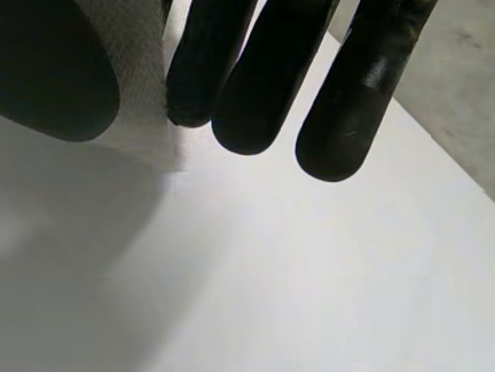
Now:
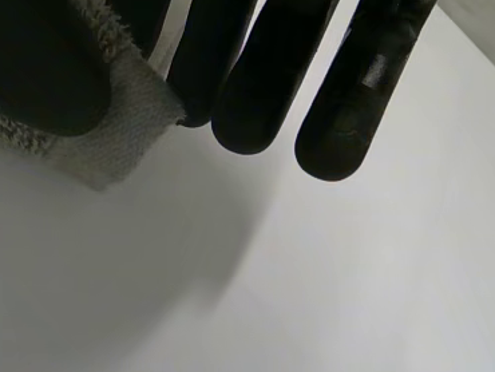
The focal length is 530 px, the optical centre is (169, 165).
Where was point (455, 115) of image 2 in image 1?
[430, 257]
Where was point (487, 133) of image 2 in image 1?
[459, 267]
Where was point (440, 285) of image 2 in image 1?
out of view
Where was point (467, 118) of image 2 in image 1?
[442, 256]
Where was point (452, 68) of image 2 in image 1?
[433, 202]
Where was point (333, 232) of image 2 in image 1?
out of view
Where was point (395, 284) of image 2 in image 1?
out of view
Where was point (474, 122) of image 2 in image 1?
[447, 259]
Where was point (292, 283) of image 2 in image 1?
out of view
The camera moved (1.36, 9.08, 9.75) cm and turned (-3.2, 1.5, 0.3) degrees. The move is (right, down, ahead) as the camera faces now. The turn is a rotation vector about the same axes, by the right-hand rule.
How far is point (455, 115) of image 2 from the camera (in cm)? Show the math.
Same point in image 1: (430, 257)
Lens distortion: small
Without the rotation = (430, 257) rotated by (3.2, -1.5, -0.3) degrees = (411, 225)
Shift in y = 225 - 115 = 110 px
Pixels from centre = 225 - 165 = 60 px
Depth = (focal length × move down - pixels from centre × move ahead) / shift = (530 × 9.08 - 60 × 9.75) / 110 = (4812.4 - 585) / 110 = 4227.4 / 110 = 38.4 cm
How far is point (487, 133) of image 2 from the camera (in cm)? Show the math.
Same point in image 1: (459, 267)
Lens distortion: small
Without the rotation = (459, 267) rotated by (3.2, -1.5, -0.3) degrees = (439, 234)
Shift in y = 234 - 133 = 101 px
Pixels from centre = 234 - 165 = 69 px
Depth = (focal length × move down - pixels from centre × move ahead) / shift = (530 × 9.08 - 69 × 9.75) / 101 = (4812.4 - 672.75) / 101 = 4139.65 / 101 = 41.0 cm
